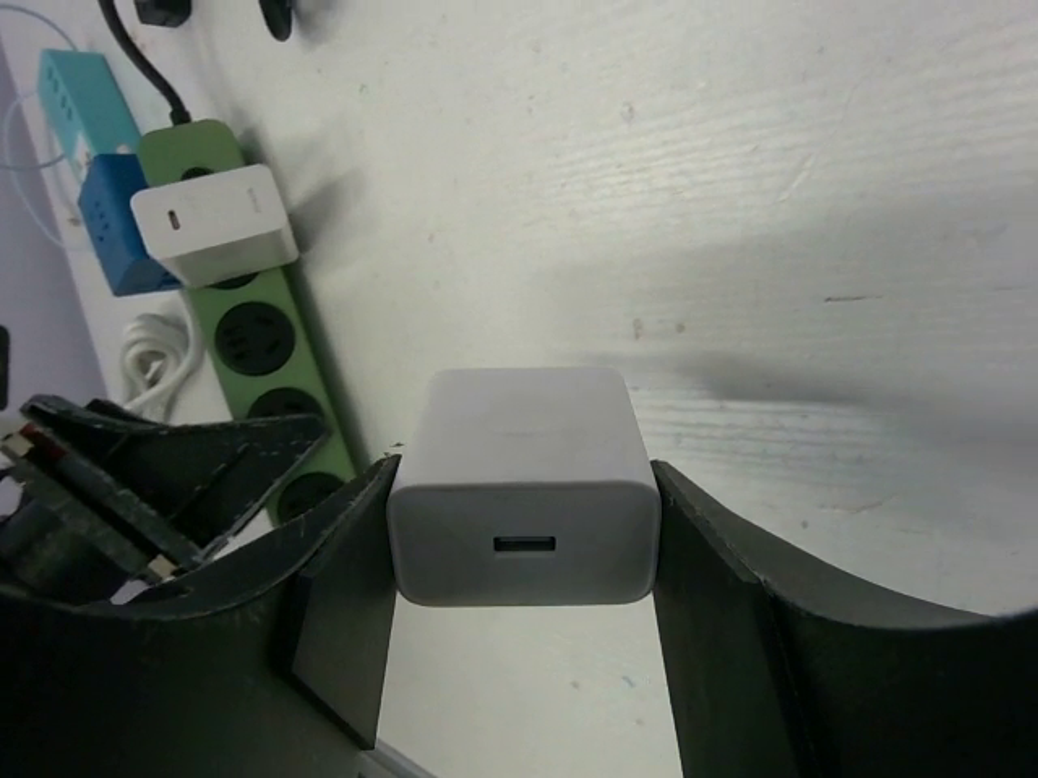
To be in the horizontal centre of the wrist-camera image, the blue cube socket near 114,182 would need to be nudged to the right.
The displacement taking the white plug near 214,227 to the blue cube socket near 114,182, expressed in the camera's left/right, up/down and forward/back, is 0.088 m left, 0.043 m up and 0.069 m forward.
